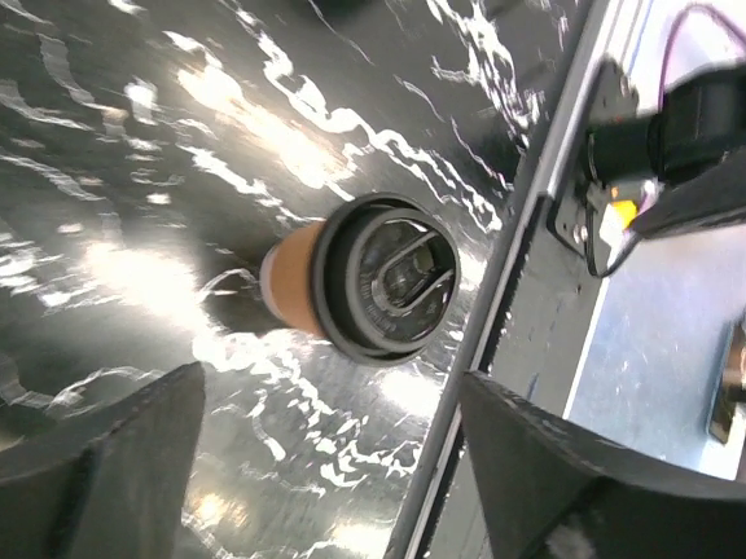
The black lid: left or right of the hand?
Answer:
The answer is right.
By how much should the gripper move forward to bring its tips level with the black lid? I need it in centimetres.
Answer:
9.2 cm from the fingertips.
